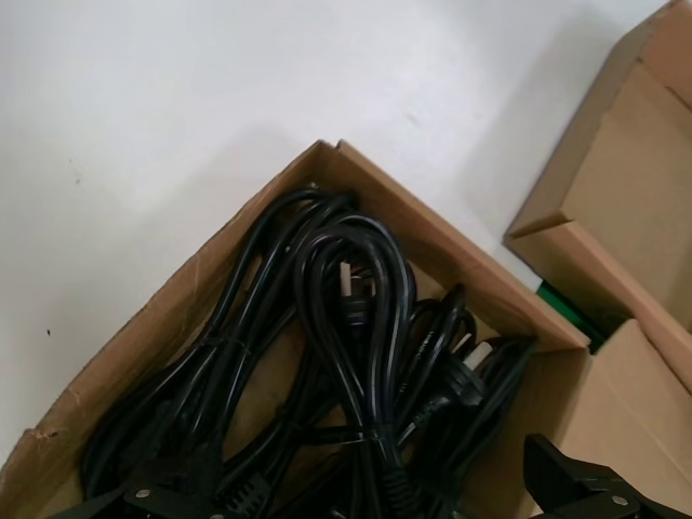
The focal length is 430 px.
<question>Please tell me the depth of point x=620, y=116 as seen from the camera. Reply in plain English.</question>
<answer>13.8 in or so.</answer>
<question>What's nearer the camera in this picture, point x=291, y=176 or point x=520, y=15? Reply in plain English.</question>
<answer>Point x=291, y=176.</answer>
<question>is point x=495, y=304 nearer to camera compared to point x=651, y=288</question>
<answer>Yes</answer>
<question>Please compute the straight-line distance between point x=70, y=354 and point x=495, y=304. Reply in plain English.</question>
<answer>That's roughly 9.1 in.</answer>
